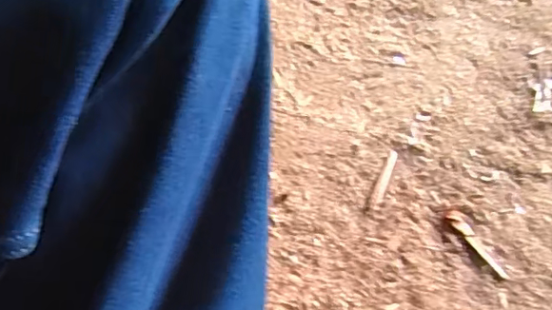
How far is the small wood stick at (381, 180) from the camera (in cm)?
66.8
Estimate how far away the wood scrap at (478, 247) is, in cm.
61.6
